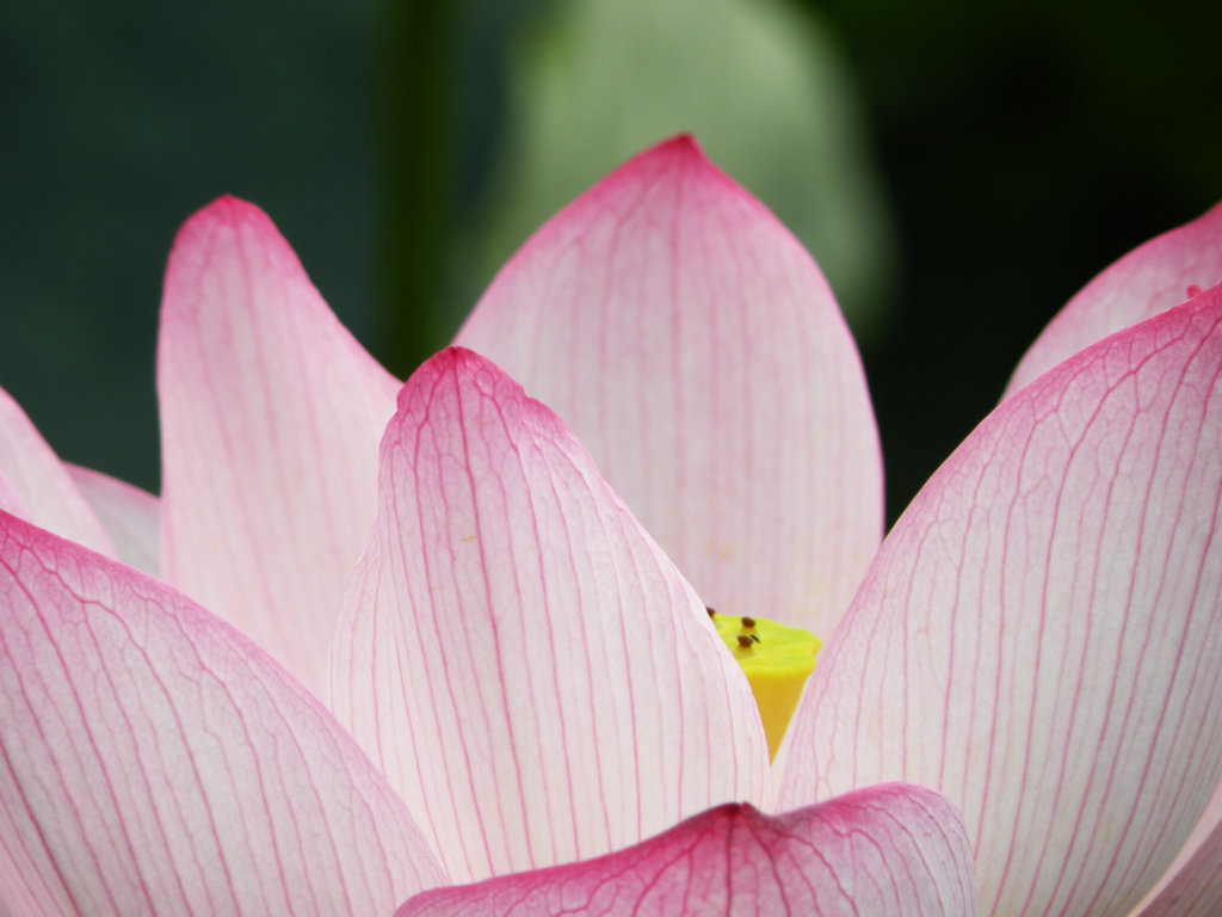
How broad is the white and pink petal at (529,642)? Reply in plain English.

It measures about 0.051 meters.

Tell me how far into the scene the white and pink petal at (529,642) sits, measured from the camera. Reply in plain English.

Roughly 0.325 meters from the viewpoint.

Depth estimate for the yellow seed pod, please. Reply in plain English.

Depth: 0.384 meters.

